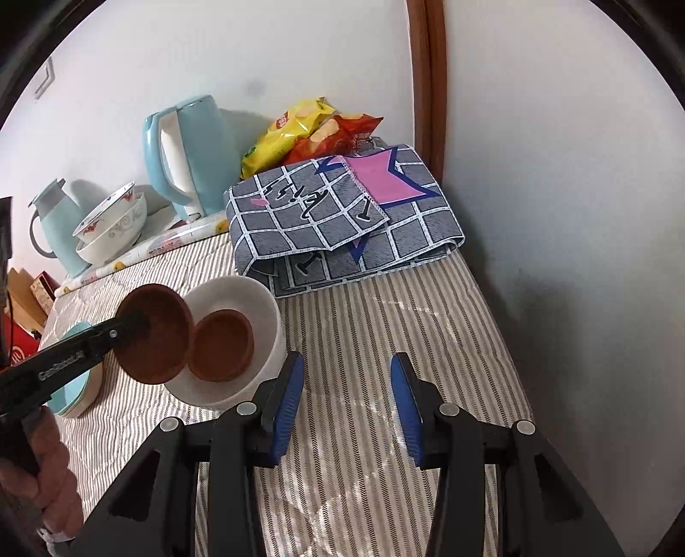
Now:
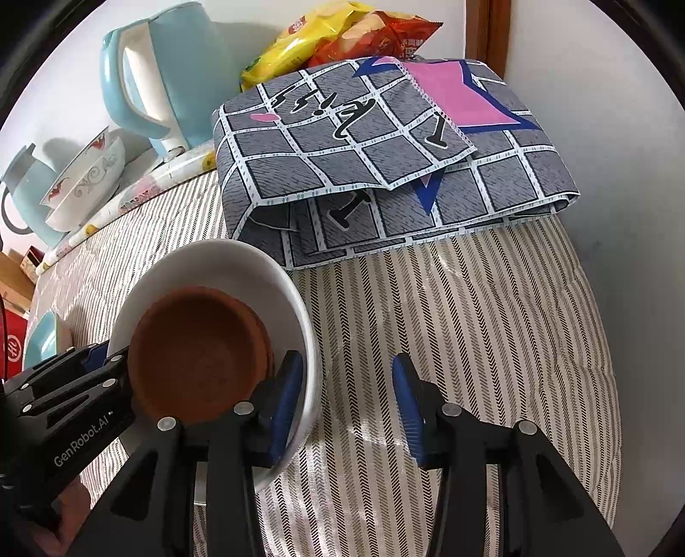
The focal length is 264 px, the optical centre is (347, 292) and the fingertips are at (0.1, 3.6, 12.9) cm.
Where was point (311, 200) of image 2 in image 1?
[286, 257]
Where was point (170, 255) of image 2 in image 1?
[195, 289]
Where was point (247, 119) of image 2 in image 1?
[248, 203]
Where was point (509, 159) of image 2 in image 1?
[412, 222]
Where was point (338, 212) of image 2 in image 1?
[302, 265]
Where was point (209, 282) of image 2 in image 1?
[227, 306]
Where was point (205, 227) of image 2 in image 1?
[219, 272]
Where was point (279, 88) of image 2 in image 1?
[268, 180]
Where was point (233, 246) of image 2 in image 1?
[243, 279]
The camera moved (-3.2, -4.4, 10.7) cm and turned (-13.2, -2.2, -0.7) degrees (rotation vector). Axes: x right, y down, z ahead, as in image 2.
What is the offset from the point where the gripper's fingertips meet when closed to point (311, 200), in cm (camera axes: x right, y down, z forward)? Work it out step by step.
In image 1: (286, 257)
Lens distortion: small
With the camera's turn undone = (286, 257) rotated by (13.2, 2.2, 0.7) degrees = (294, 192)
Disparity in x = 294 - 311 = -17 px
Pixels from centre = 294 - 347 = -53 px
Depth = (focal length · move right - pixels from centre · move ahead) / disparity = (264 · (-3.2) - (-53) · 10.7) / (-17) = (-844.8 - (-567.1)) / (-17) = -277.7 / (-17) = 16.3 cm
Right of the camera ≈ -2.4 cm
Down from the camera ≈ -6.0 cm
From the fingertips = (right, down, depth) - fingertips = (-2.4, -6.0, 16.3) - (0.1, 3.6, 12.9) = (-2.5, -9.6, 3.4) cm
Would the fingertips close on that exact spot? no
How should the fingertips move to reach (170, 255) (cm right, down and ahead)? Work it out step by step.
In image 1: (195, 289)
Lens distortion: too large to triangulate
Estimated depth ≈ 11.6 cm
Right of the camera ≈ -9.4 cm
Down from the camera ≈ -2.0 cm
From the fingertips = (right, down, depth) - fingertips = (-9.4, -2.0, 11.6) - (0.1, 3.6, 12.9) = (-9.5, -5.6, -1.3) cm
Would the fingertips close on that exact spot? no
